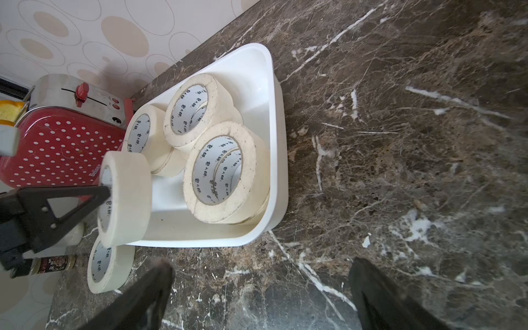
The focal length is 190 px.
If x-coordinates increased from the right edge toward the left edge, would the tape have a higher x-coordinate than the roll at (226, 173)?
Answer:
yes
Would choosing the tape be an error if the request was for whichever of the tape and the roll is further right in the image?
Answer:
yes
